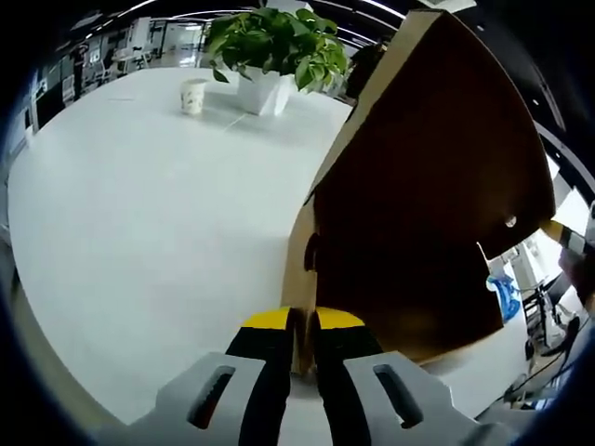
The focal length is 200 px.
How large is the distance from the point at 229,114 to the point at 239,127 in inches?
3.10

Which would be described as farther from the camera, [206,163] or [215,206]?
[206,163]

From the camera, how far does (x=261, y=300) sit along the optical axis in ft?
0.586

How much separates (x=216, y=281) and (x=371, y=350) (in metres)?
0.161

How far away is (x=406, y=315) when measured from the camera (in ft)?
0.586

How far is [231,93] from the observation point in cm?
52.0

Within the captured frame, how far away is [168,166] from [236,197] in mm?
133

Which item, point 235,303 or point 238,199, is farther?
point 238,199

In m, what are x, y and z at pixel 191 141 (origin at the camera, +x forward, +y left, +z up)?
(0.300, 0.210, 0.148)

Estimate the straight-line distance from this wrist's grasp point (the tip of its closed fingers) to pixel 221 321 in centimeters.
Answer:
9.0

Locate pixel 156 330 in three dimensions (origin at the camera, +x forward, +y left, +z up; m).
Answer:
(0.120, 0.136, -0.100)

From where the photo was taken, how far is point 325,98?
813mm

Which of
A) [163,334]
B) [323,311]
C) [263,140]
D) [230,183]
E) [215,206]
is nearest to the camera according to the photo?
[323,311]

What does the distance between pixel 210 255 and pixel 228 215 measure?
60 mm

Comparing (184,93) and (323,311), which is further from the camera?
(184,93)

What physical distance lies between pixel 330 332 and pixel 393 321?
135 millimetres

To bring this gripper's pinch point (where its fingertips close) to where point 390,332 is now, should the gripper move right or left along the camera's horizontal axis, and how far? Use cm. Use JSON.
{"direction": "right", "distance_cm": 9.0}

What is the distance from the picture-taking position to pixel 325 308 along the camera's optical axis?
4.06 inches

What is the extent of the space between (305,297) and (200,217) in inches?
6.68

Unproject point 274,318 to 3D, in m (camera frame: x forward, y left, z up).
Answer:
(0.095, 0.016, -0.052)

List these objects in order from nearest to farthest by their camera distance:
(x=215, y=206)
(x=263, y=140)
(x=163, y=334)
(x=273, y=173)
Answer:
(x=163, y=334) < (x=215, y=206) < (x=273, y=173) < (x=263, y=140)

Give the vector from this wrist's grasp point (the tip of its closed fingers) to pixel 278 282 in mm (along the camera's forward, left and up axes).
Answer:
(72, 25, -14)

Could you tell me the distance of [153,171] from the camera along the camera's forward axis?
0.230m

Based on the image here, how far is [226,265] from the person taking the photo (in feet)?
0.622

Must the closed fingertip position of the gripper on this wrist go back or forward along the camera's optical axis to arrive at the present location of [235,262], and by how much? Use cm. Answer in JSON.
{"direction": "forward", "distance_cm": 7.1}

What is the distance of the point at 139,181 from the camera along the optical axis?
0.688 ft

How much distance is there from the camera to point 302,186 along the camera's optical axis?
0.309 metres
